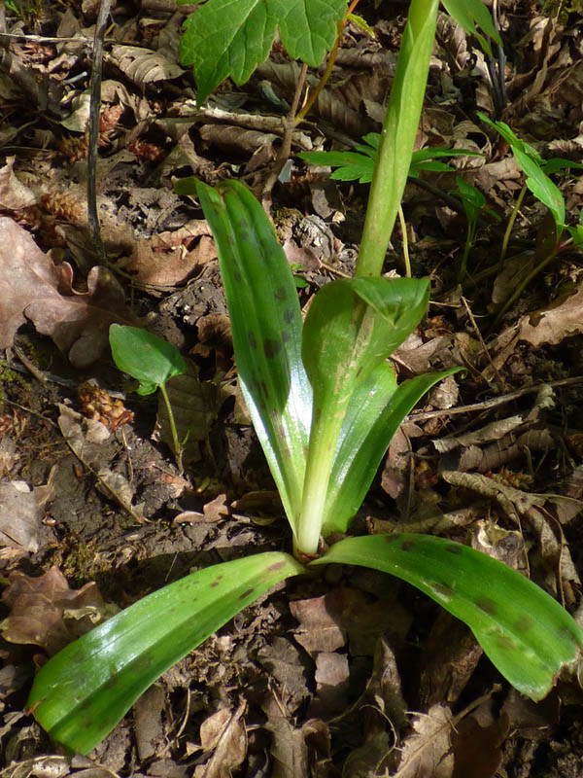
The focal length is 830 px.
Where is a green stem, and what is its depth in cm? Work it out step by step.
Location: (318, 479)
Edges: (304, 551), (335, 409)
Size in pixels = sqrt((335 - 304)**2 + (551 - 409)**2) = 145 px
True size ~ 4.6 cm
Depth = focal length * true size / size in pixels = 830 * 4.6 / 145 = 26.3 cm
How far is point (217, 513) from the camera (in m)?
0.291
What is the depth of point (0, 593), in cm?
26.2
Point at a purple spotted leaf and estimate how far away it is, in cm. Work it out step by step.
Location: (263, 332)
Edges: (231, 183), (292, 527)
Size in pixels = sqrt((292 - 231)**2 + (527 - 183)**2) = 349 px
True size ~ 11.9 cm
Depth = focal length * true size / size in pixels = 830 * 11.9 / 349 = 28.3 cm
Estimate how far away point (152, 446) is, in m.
0.307
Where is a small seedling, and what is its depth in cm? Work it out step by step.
Location: (150, 367)
Edges: (126, 326), (181, 472)
Size in pixels = sqrt((181 - 126)**2 + (472 - 326)**2) = 156 px
True size ~ 5.4 cm
Depth = focal length * true size / size in pixels = 830 * 5.4 / 156 = 28.7 cm
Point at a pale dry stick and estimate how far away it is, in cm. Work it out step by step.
Location: (285, 143)
Edges: (265, 211), (306, 65)
Size in pixels = sqrt((306 - 265)**2 + (211 - 65)**2) = 152 px
True size ~ 6.8 cm
Depth = focal length * true size / size in pixels = 830 * 6.8 / 152 = 37.1 cm
